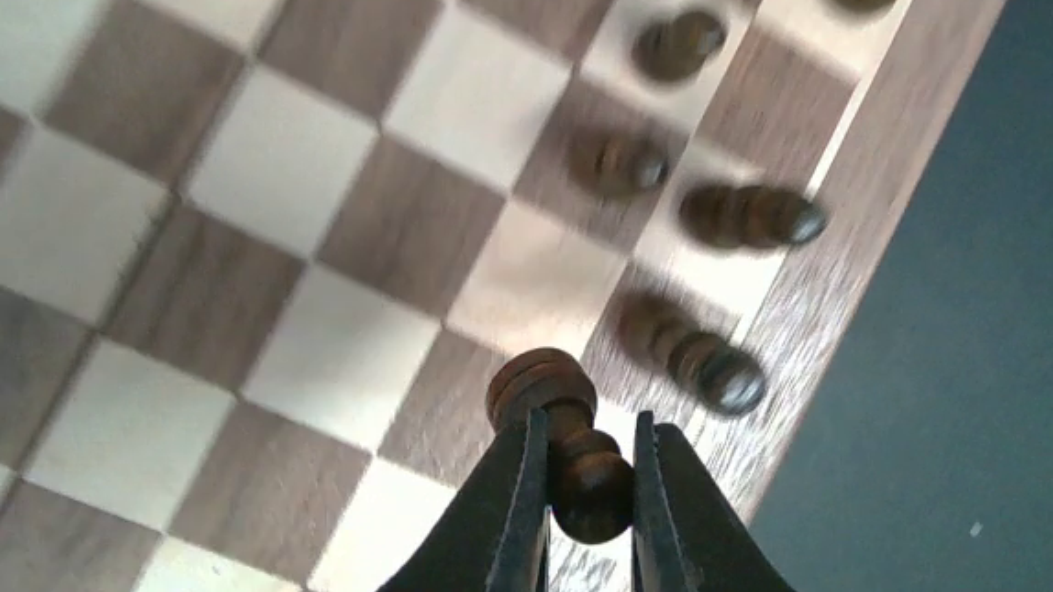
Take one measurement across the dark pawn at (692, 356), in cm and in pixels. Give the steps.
Real span ≈ 1.0 cm
Edge pixels: (676, 381), (708, 332)
Span in pixels = √((708 − 676)² + (381 − 332)²) = 59 px
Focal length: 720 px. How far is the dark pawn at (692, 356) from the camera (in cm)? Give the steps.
Depth = focal length × real span ÷ span in pixels = 720 × 1.0 ÷ 59 = 12.2 cm
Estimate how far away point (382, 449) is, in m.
0.150
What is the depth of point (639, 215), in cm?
15.9
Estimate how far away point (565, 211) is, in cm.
15.6
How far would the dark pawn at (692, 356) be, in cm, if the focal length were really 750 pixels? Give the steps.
Depth = focal length × real span ÷ span in pixels = 750 × 1.0 ÷ 59 = 12.7 cm
